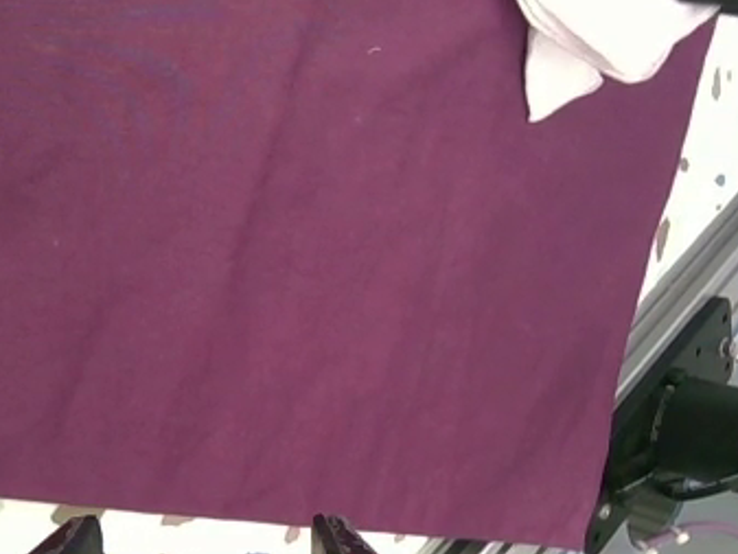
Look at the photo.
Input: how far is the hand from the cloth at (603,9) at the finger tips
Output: about 11.4 in
